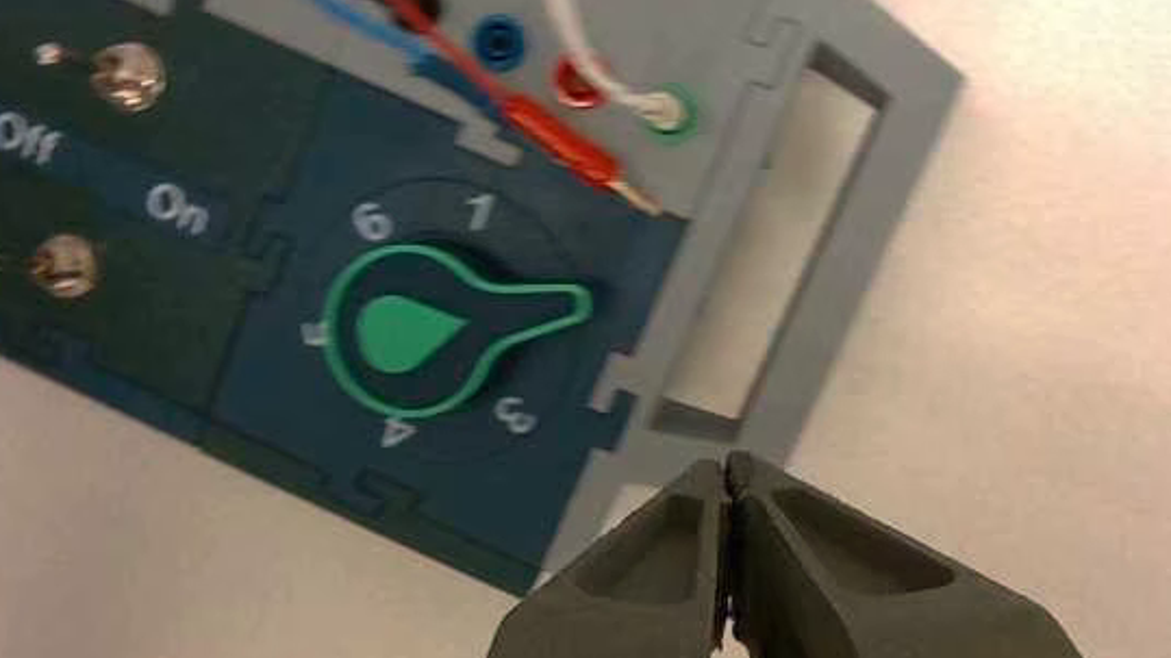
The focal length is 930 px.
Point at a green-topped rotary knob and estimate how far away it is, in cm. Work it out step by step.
Pixel: (411, 335)
Edges: (429, 415), (469, 266)
Span in the image = √((469 - 429)² + (415 - 266)²) = 154 px
True span ≈ 3.6 cm
Depth = focal length × true span / span in the image = 930 × 3.6 / 154 = 21.7 cm
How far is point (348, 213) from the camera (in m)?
0.232
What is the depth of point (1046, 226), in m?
0.298
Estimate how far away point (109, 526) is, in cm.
34.0
